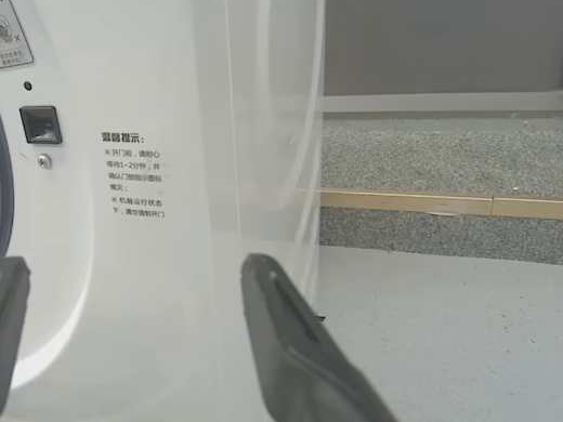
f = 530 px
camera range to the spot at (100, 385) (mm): 350
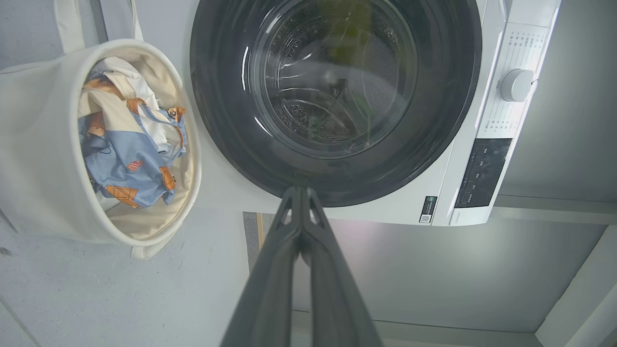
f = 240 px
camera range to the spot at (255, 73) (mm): 469
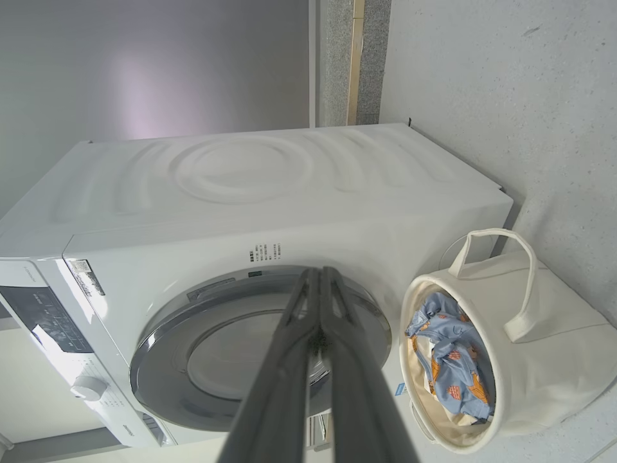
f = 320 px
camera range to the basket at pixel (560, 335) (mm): 382
